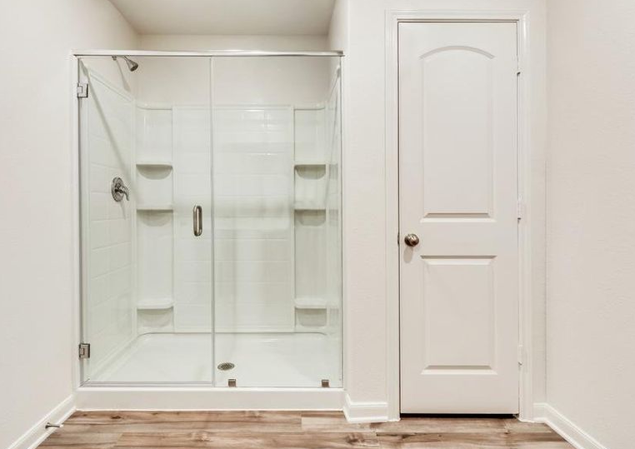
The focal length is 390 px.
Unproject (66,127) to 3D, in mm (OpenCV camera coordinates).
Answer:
(-1352, -519, 2083)

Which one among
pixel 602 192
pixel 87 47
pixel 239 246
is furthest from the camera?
pixel 239 246

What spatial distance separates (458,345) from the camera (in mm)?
2039

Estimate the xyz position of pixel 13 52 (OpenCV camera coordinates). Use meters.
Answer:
(-1.32, -0.74, 1.68)

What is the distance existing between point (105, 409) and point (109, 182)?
1.34 metres

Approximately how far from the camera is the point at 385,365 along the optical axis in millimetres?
2021

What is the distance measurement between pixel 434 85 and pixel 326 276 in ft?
4.34

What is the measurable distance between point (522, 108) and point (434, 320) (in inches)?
46.8

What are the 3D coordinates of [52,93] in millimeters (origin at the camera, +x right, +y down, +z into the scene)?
(-1342, -660, 1958)

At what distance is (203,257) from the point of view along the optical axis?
2640mm

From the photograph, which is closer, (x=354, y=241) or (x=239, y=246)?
(x=354, y=241)

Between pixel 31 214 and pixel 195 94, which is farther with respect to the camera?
pixel 195 94

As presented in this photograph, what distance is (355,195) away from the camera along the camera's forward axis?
6.67 ft

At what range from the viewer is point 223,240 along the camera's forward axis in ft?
9.24

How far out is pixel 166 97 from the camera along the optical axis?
259 centimetres

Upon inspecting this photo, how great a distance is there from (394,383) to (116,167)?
84.5 inches

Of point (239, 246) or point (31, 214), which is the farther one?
point (239, 246)

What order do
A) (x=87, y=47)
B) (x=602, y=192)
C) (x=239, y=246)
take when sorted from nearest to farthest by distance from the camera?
(x=602, y=192)
(x=87, y=47)
(x=239, y=246)

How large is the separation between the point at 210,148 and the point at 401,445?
1.91 meters

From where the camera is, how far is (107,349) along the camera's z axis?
2.35 metres

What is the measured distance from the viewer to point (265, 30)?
3155 millimetres

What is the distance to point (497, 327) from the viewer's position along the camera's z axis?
2.05 meters

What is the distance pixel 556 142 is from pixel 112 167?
2561mm
